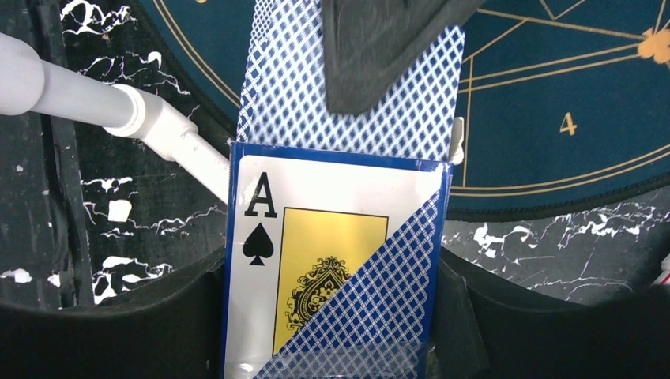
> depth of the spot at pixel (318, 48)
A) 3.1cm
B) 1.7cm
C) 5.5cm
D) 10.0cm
D) 10.0cm
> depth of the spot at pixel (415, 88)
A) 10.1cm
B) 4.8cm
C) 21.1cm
A) 10.1cm
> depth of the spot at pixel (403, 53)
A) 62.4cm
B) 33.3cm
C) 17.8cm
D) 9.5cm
D) 9.5cm
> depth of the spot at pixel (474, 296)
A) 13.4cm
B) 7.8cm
B) 7.8cm
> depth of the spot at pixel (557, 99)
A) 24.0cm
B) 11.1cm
A) 24.0cm
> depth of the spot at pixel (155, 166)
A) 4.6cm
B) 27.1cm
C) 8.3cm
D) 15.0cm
B) 27.1cm
